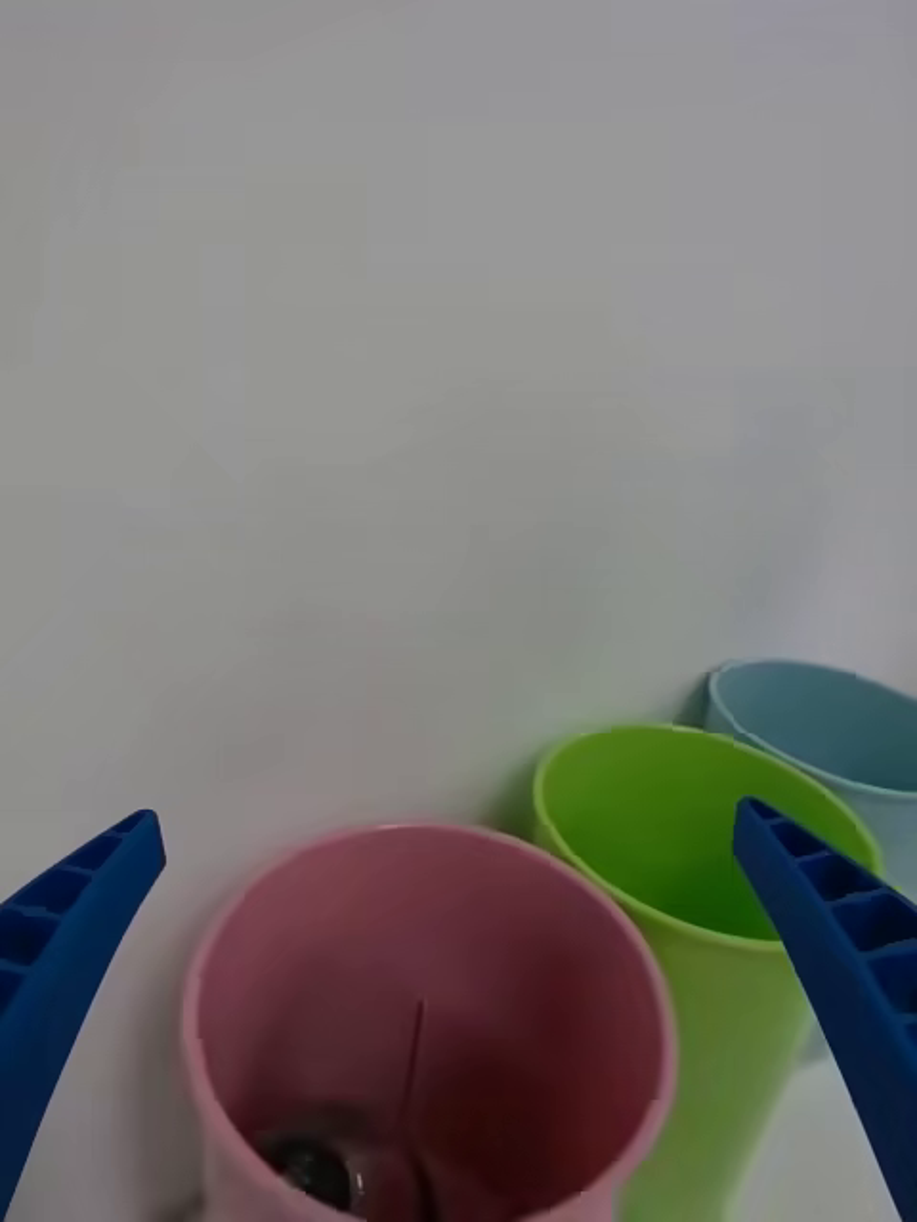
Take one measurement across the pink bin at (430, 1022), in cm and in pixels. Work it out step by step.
True span ~ 15.9 cm
Opposite edges: (180, 1023), (673, 1023)
Span in pixels = 673 - 180 = 493 px
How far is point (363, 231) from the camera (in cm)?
24.4
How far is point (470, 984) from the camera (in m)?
0.346
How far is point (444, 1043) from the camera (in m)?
0.355
